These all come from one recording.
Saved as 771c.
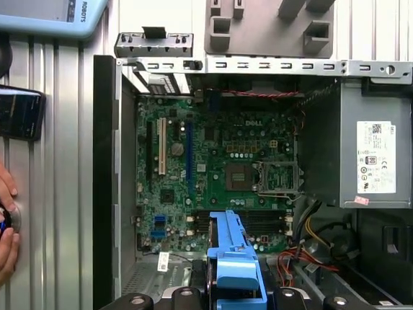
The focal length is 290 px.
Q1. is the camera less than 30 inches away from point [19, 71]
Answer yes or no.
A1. yes

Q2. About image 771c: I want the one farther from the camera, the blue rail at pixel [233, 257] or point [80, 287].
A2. Point [80, 287].

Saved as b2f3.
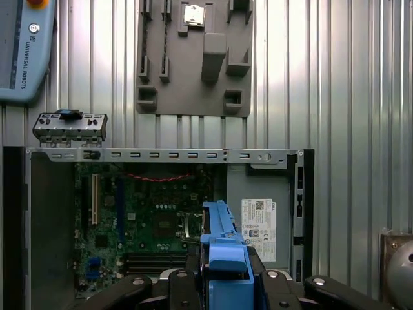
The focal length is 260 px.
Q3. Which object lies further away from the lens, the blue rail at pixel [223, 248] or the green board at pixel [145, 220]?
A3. The green board is more distant.

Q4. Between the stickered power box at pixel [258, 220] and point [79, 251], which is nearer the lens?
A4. The stickered power box at pixel [258, 220] is nearer the lens.

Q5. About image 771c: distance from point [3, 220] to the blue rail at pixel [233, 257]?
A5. 17.4 inches

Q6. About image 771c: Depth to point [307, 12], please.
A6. Approximately 18.1 inches.

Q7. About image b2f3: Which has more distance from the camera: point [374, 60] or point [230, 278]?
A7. Point [374, 60] is farther.

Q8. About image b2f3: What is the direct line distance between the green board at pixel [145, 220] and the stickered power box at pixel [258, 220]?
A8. About 8.7 inches.

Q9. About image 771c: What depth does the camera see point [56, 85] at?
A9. 18.4 inches or so.

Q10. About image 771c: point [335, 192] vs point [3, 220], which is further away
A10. Point [3, 220] is further.

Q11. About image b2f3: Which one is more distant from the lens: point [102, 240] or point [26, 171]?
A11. Looks like point [102, 240].

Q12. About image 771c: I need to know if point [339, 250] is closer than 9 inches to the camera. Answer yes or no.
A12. no

